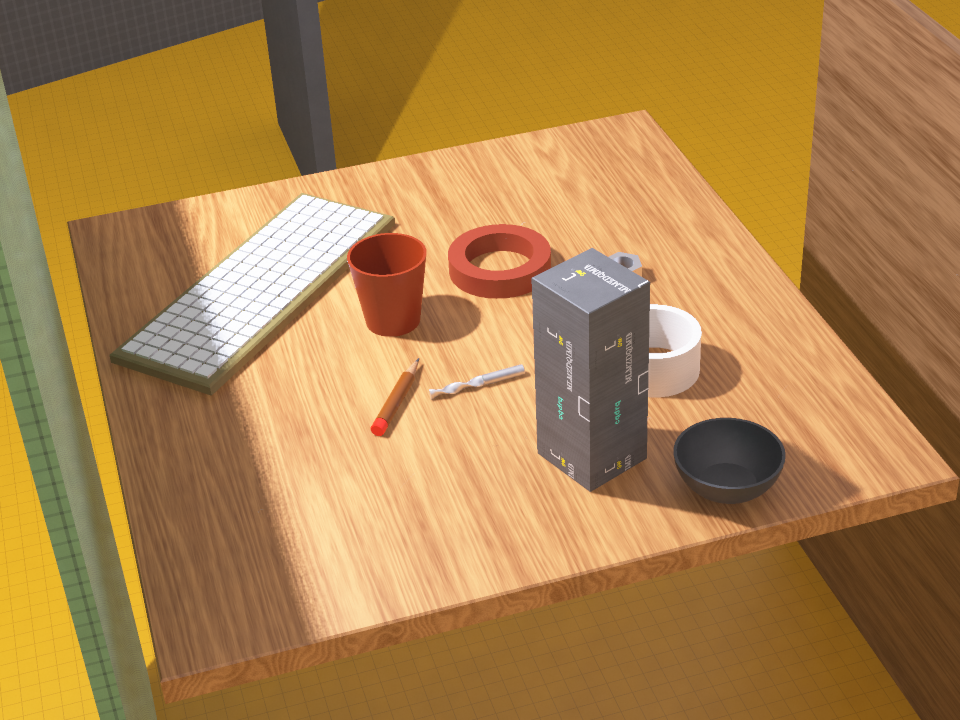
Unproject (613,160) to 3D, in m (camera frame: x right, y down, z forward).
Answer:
(0.163, -0.244, 1.994)

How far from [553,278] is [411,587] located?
0.973 feet

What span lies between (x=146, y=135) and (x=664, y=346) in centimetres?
234.5

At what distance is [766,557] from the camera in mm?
2555

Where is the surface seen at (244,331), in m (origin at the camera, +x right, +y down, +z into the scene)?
(-0.247, -0.030, 1.710)

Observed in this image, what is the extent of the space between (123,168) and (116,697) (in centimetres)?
246.9

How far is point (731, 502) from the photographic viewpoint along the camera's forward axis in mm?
1462

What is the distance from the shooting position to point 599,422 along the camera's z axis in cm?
146.6

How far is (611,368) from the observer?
1.44m

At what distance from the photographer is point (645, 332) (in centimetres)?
144.9

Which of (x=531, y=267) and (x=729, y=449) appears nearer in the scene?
(x=729, y=449)

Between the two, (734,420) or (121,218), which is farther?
(121,218)

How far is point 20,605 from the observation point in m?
2.55

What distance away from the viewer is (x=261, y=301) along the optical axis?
1.75m

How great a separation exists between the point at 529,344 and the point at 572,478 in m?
0.22

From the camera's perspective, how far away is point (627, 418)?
149.1cm

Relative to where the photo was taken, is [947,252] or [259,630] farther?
[947,252]
